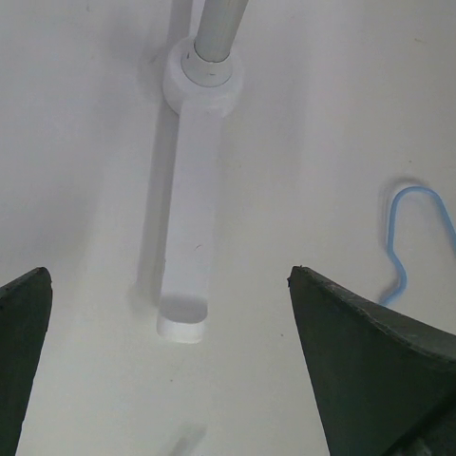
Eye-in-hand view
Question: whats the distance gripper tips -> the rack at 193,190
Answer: 4.9 inches.

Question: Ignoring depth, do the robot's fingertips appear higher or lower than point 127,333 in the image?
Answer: Higher.

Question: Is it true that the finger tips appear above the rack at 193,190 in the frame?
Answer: No.

